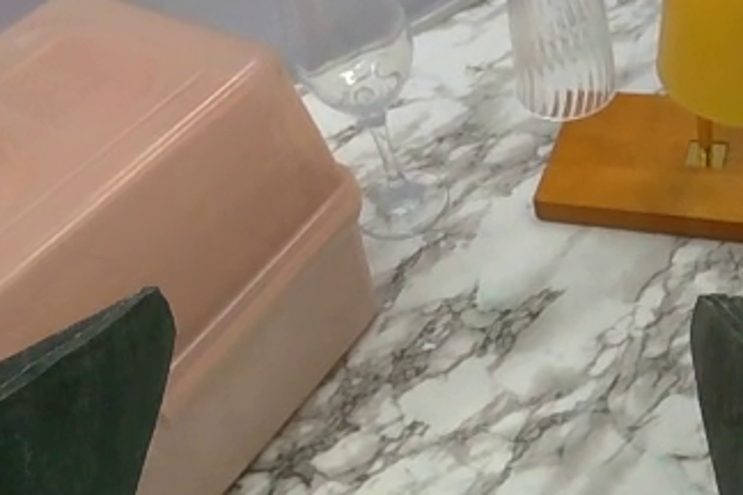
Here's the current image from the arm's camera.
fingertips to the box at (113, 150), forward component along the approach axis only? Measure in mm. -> about 203 mm
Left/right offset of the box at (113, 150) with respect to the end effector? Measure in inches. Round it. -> 6 in to the left
